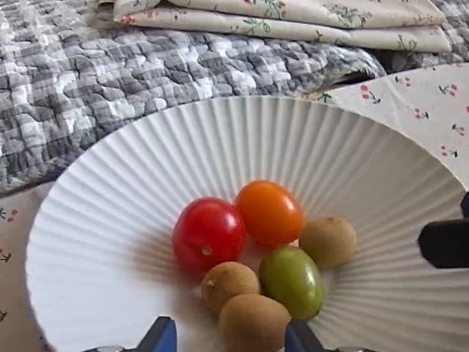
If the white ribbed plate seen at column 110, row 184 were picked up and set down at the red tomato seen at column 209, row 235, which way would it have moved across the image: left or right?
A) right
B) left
A

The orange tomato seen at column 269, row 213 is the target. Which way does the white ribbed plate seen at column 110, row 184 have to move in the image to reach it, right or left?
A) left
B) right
B

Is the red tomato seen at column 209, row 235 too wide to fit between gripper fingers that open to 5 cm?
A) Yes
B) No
B

